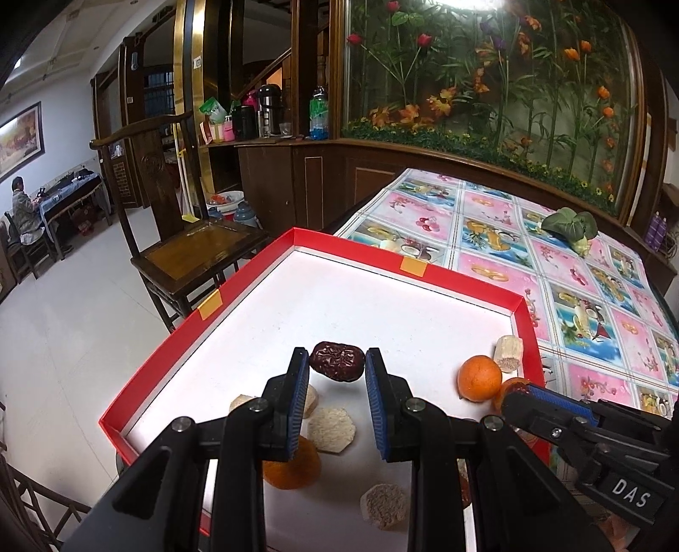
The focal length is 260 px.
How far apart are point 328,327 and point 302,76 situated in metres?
1.575

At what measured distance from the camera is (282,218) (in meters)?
1.569

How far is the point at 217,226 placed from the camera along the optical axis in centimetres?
97.2

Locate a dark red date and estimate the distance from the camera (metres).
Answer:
[338,362], 0.116 metres

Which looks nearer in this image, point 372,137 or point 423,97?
point 423,97

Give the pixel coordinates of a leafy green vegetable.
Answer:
(571, 227)

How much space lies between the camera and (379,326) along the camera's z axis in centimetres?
21.1

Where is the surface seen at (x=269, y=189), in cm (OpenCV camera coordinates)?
(-40.7, -59.2, 147.7)

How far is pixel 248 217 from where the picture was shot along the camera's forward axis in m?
1.519

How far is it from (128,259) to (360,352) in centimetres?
234.3

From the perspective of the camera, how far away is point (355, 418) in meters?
0.146

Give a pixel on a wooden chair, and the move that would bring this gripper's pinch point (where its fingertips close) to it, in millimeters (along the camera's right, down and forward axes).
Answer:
(178, 238), offset (-633, -230, 771)

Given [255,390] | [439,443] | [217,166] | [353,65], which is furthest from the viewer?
[217,166]

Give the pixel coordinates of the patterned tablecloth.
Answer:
[594, 289]

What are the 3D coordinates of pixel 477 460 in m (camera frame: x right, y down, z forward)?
(0.042, 0.052, 0.058)

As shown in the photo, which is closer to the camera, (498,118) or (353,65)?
(498,118)

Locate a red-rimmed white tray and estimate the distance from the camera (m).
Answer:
[251,272], 0.225 m

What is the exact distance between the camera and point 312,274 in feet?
0.846

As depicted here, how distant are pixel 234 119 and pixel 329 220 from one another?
35.26 inches

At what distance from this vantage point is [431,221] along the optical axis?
39.9 cm

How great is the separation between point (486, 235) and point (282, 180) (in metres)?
1.283

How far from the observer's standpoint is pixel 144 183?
72.2cm
